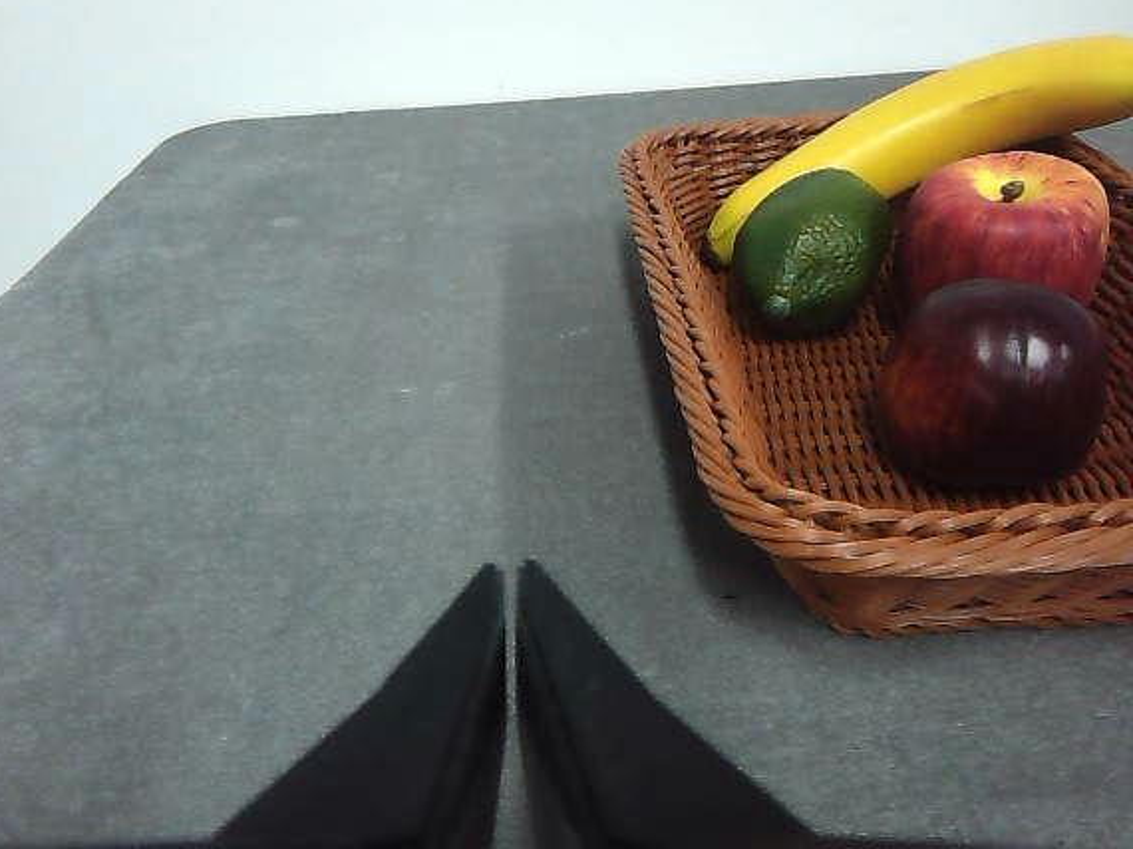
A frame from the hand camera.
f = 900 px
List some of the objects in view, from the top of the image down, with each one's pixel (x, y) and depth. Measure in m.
- yellow banana: [1014, 96]; 0.372 m
- red apple: [1038, 217]; 0.303 m
- green avocado: [804, 261]; 0.338 m
- dark red apple: [986, 382]; 0.254 m
- brown wicker basket: [786, 444]; 0.311 m

